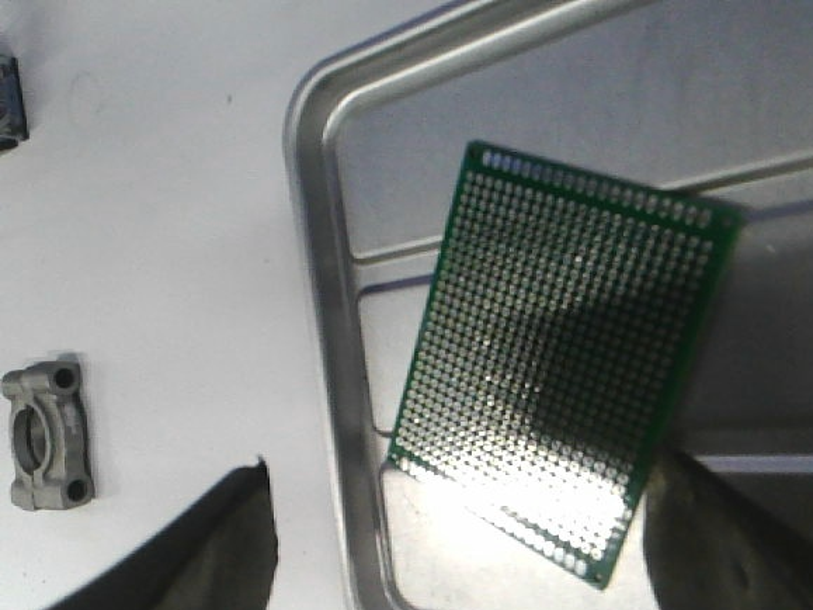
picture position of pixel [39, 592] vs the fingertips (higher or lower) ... lower
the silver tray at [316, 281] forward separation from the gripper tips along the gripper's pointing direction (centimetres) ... 6.9
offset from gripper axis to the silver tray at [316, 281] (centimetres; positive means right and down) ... [-3.6, -1.9]
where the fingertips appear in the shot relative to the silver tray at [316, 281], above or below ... below
